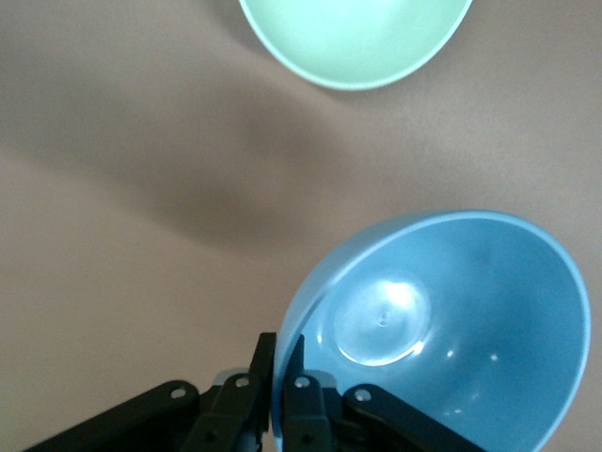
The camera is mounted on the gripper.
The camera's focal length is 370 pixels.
The spot at pixel (x=1, y=278) lies at roughly 30.8 centimeters from the camera.
Seen from the camera, the spot at pixel (x=93, y=385) lies further off than the spot at pixel (x=45, y=232) by about 7.6 centimeters.
The distance separating the spot at pixel (x=45, y=232) and the spot at pixel (x=245, y=300) is roughly 17.3 centimeters.
The camera is separated from the spot at pixel (x=245, y=300) by 33.8 centimeters.
The distance from the spot at pixel (x=245, y=127) to the spot at pixel (x=93, y=385) is 30.7 centimeters.
